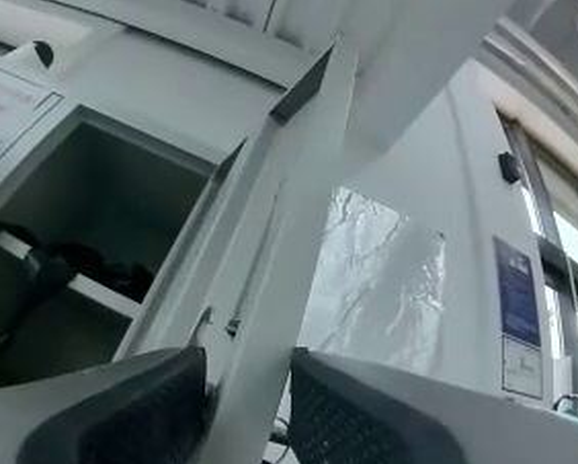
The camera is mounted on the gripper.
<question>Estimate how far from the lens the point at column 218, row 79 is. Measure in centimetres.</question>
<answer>115.6 cm from the camera.</answer>
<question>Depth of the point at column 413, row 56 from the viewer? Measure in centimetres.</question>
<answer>The point at column 413, row 56 sits about 96.1 cm away.</answer>
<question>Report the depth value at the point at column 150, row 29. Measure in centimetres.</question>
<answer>The point at column 150, row 29 sits about 110.0 cm away.</answer>
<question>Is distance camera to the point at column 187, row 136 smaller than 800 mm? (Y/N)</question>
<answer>Y</answer>
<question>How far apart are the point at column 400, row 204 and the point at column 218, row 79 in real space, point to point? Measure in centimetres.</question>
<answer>It comes to 89.9 cm.</answer>
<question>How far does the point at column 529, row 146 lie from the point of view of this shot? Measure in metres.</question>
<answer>2.964 m.</answer>
